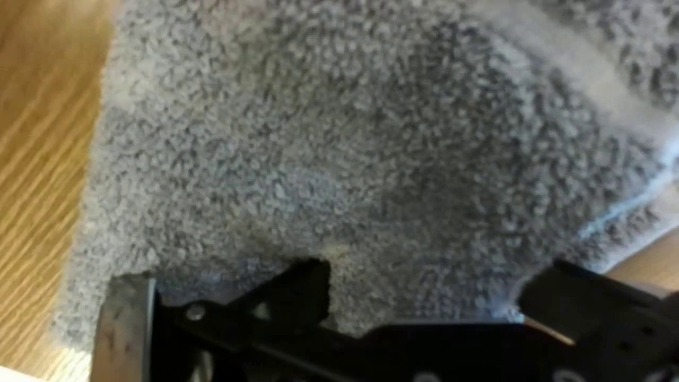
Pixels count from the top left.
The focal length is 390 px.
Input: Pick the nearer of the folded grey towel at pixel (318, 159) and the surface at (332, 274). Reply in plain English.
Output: Looking at the folded grey towel at pixel (318, 159) and the surface at (332, 274), the camera sits closer to the folded grey towel at pixel (318, 159).
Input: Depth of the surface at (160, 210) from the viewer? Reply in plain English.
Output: From where the picture was taken, the surface at (160, 210) is about 114 mm away.
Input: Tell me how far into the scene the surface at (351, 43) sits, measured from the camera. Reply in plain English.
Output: The surface at (351, 43) lies at roughly 94 mm from the camera.
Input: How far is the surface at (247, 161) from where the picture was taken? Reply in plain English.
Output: The distance from the camera to the surface at (247, 161) is 109 mm.
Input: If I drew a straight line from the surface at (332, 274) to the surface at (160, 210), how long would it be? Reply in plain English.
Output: In the real scene, the surface at (332, 274) and the surface at (160, 210) are separated by 57 mm, point to point.
